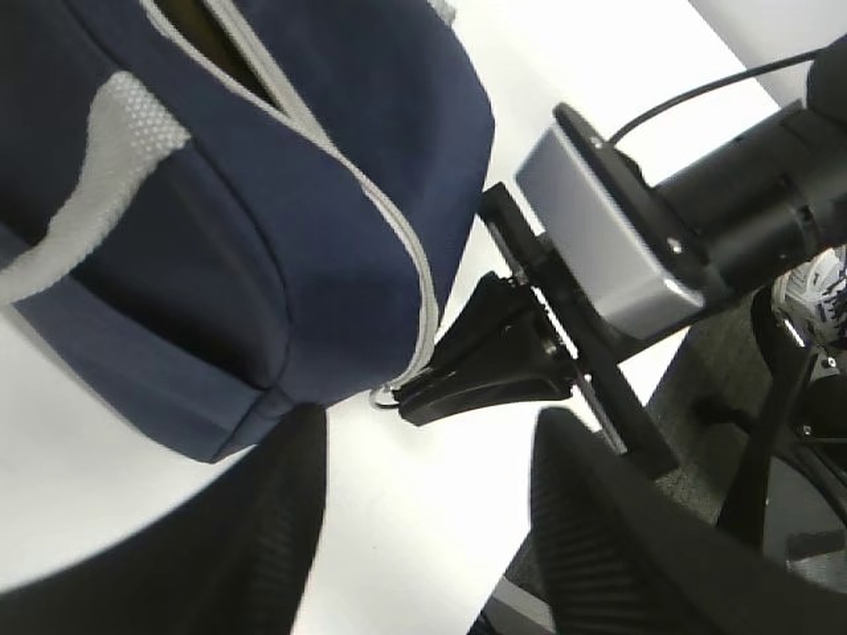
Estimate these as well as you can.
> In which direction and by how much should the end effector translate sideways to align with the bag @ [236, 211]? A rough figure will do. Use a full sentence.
With respect to the gripper tips, the lateral displacement of the bag @ [236, 211] is 0.05 m left.
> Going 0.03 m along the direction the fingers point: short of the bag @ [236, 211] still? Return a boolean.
True
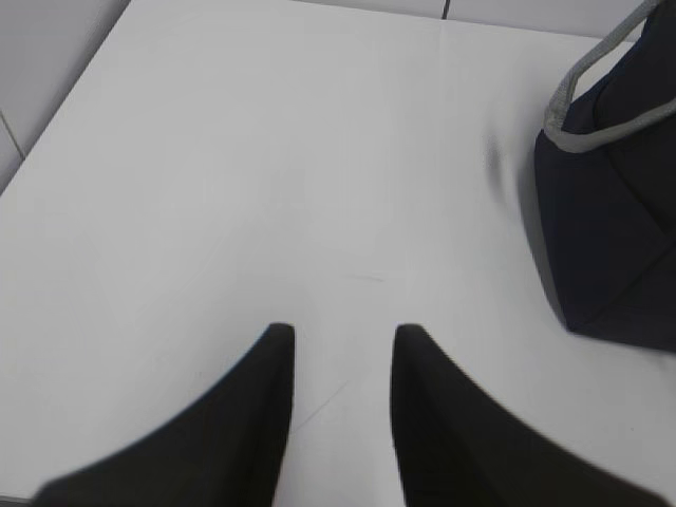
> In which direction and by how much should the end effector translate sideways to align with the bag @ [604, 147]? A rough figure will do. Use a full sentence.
With respect to the gripper tips, the lateral displacement of the bag @ [604, 147] is 0.18 m right.
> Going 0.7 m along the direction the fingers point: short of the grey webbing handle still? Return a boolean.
False
